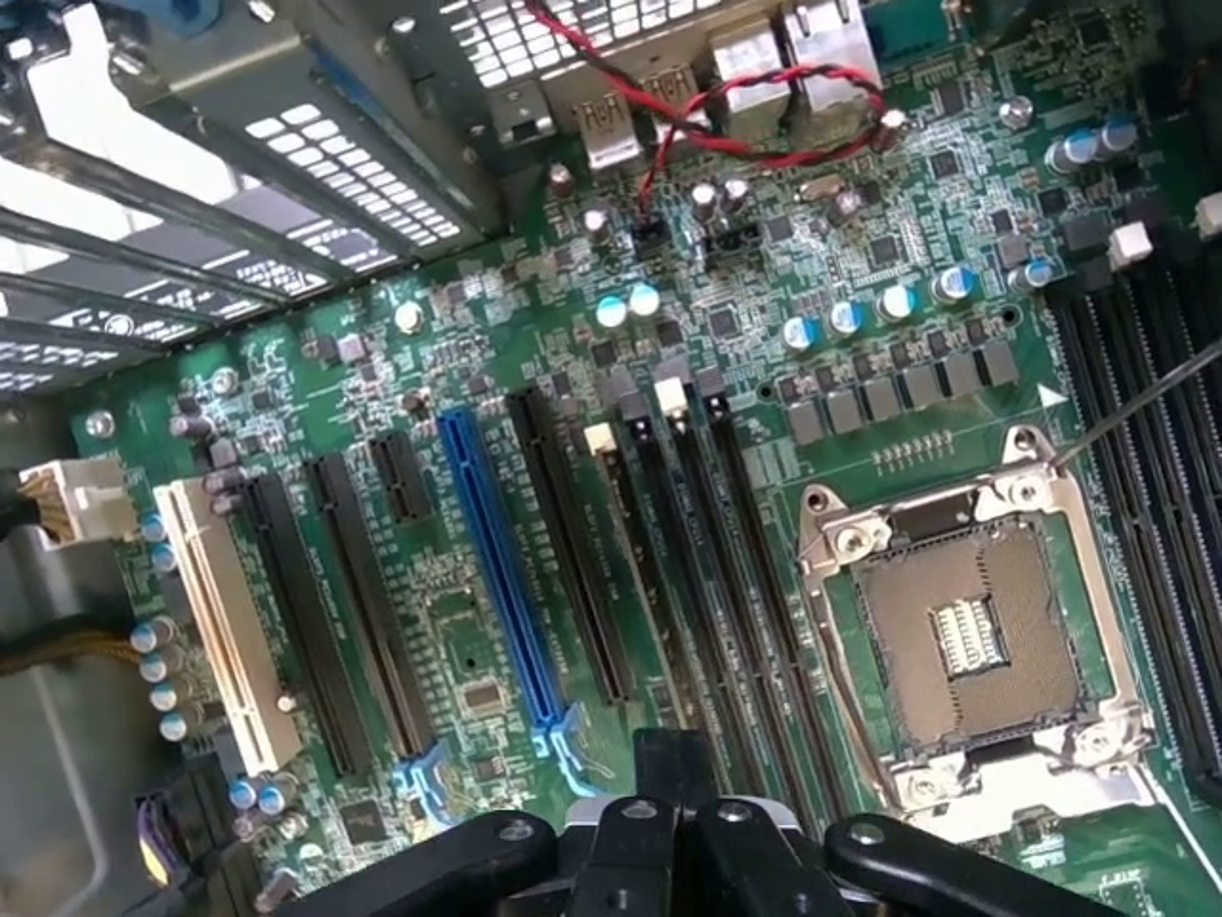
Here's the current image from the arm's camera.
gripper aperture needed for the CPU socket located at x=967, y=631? 7.8 cm
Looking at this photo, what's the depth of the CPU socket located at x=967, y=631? 20.4 cm
